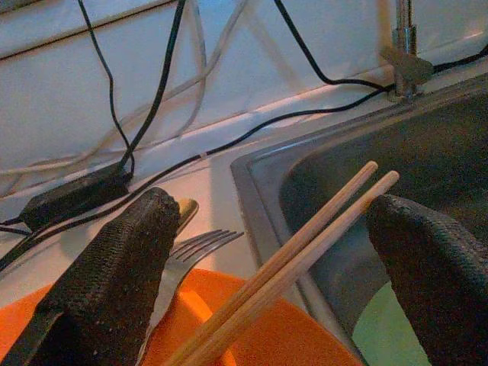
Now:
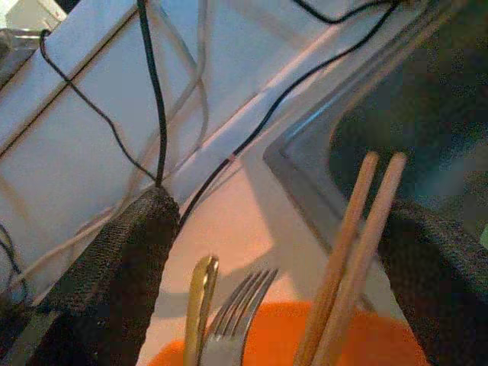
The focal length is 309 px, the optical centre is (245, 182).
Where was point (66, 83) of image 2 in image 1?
[87, 29]
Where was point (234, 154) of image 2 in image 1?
[206, 154]
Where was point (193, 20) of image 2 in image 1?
[219, 29]
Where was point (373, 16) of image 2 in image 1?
[359, 92]
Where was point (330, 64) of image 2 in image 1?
[316, 114]
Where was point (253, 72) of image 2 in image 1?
[250, 93]
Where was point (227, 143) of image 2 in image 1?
[204, 142]
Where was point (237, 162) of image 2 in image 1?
[206, 161]
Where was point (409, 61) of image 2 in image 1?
[373, 137]
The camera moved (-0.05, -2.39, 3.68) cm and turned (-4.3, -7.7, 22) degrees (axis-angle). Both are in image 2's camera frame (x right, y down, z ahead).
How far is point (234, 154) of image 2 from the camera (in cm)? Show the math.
In image 1: (206, 154)
Lens distortion: small
With the camera's turn undone = (206, 154) rotated by (4.3, 7.7, -22) degrees = (235, 140)
Shift in y = 140 - 154 = -14 px
Pixels from centre = 140 - 182 = -42 px
Depth = (focal length · move down - pixels from centre · move ahead) / shift = (309 · (-2.39) - (-42) · 3.68) / (-14) = (-738.51 - (-154.56)) / (-14) = -583.95 / (-14) = 41.7 cm
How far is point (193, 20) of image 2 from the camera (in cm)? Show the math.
In image 1: (219, 29)
Lens distortion: small
With the camera's turn undone = (219, 29) rotated by (4.3, 7.7, -22) degrees = (198, 16)
Shift in x = 198 - 193 = 5 px, too small to triangulate
Depth by eye ≈ 33.6 cm
